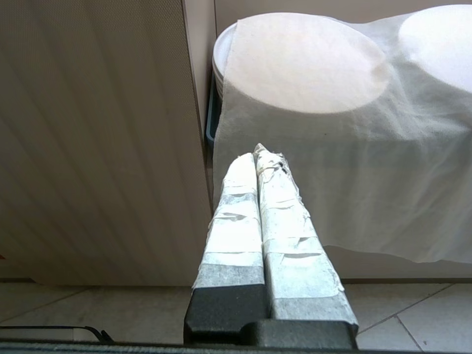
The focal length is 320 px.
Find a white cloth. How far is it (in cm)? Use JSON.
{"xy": [415, 156], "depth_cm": 38.0}
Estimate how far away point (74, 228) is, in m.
0.507
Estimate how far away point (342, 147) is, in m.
0.371
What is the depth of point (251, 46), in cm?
43.9
